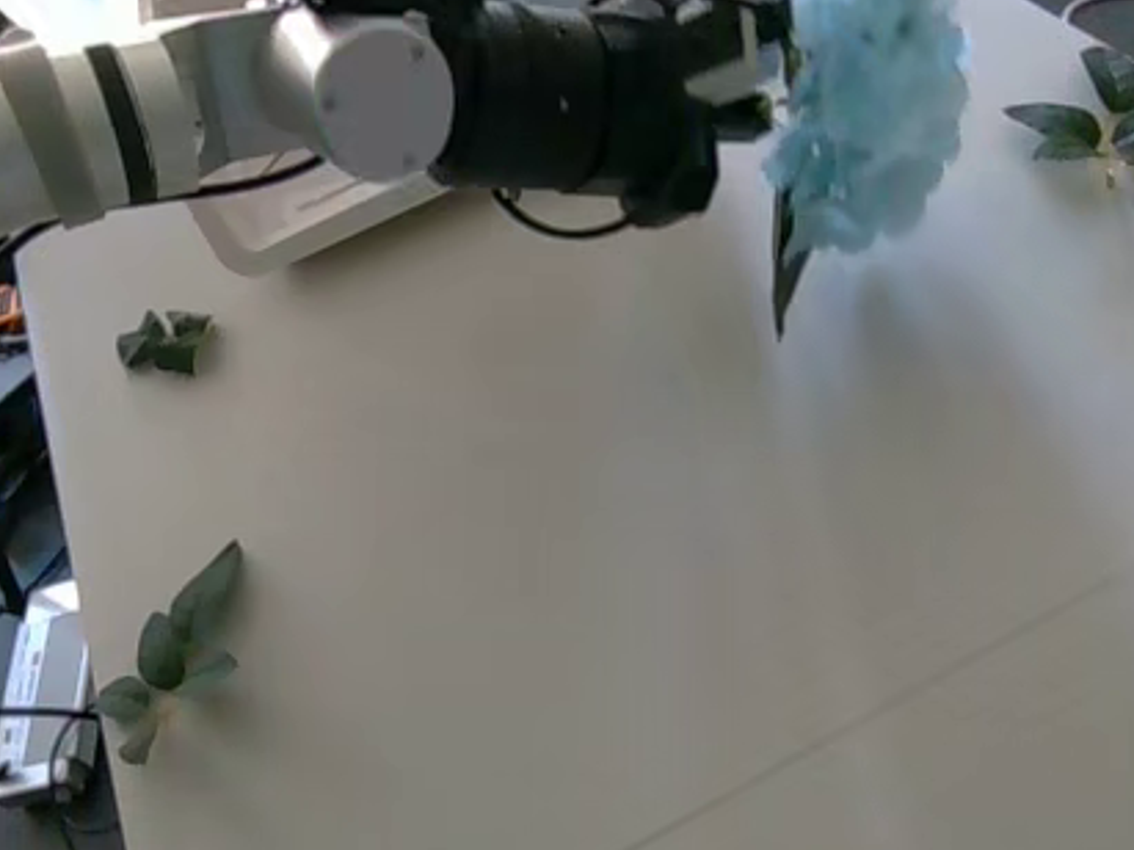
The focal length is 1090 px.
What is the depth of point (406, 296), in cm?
73.6
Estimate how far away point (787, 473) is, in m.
0.565
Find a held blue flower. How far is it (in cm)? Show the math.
Position in the image: (870, 84)
Opposite edges: (792, 81), (967, 102)
Size in the image = √((967 − 792)² + (102 − 81)²) = 176 px
Actual size ≈ 8.9 cm
Distance from the camera = focal length × actual size / size in the image = 1090 × 8.9 / 176 = 55.1 cm
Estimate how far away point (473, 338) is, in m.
0.694
